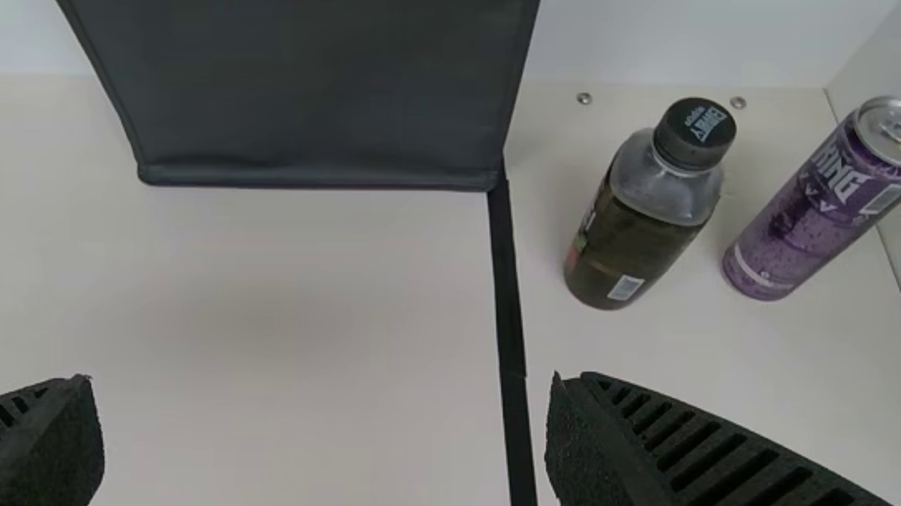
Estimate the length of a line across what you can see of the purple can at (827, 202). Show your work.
Real span ≈ 5.6 cm
Edges: (795, 174), (862, 233)
Span in the image = sqrt((862 - 795)^2 + (233 - 174)^2) = 89 px
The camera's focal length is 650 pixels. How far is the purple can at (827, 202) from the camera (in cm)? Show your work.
Distance from the camera = focal length * real span / span in the image = 650 * 5.6 / 89 = 40.9 cm
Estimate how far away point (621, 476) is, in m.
0.085
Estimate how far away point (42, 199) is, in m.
0.534
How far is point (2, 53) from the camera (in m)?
0.577
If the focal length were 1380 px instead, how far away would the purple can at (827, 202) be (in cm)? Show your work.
Distance from the camera = focal length * real span / span in the image = 1380 * 5.6 / 89 = 86.8 cm
